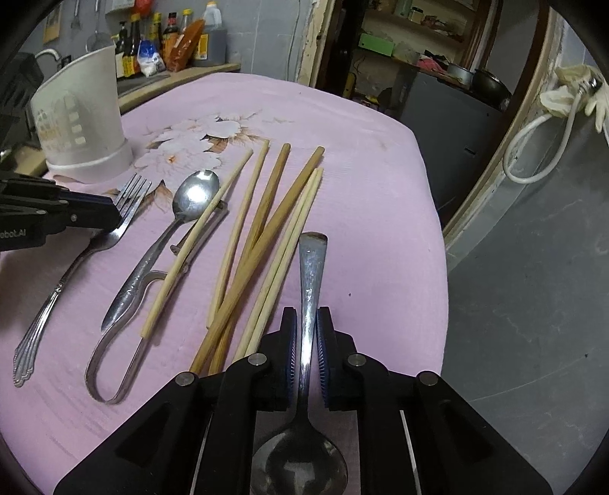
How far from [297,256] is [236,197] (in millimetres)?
70

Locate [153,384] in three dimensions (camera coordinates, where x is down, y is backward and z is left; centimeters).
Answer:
(6.2, -8.3, 7.1)

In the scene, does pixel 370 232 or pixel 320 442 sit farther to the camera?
pixel 370 232

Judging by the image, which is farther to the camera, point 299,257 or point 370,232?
point 370,232

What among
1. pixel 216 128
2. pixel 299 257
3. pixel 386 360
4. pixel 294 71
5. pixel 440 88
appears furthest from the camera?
pixel 440 88

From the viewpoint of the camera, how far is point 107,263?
114mm

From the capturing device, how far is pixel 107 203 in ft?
0.388

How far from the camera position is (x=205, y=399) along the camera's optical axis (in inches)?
2.37

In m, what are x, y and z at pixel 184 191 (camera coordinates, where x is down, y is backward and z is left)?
(-0.047, -0.153, 0.087)

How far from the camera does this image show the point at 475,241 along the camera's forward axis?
0.756 meters

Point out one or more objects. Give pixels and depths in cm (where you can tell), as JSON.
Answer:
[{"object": "metal peeler", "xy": [93, 371]}, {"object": "large spoon", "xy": [312, 266], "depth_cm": 13.5}, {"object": "cloth-covered table", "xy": [362, 133], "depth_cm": 28.0}, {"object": "smaller spoon", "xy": [196, 194], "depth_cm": 15.4}]

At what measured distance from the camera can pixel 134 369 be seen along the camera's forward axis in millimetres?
84

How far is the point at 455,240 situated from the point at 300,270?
92.2 centimetres

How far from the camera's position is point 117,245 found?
0.123 metres

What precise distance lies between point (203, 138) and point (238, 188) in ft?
0.319

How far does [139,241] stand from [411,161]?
11.57 inches

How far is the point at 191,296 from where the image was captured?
0.379 ft

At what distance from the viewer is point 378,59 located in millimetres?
1279
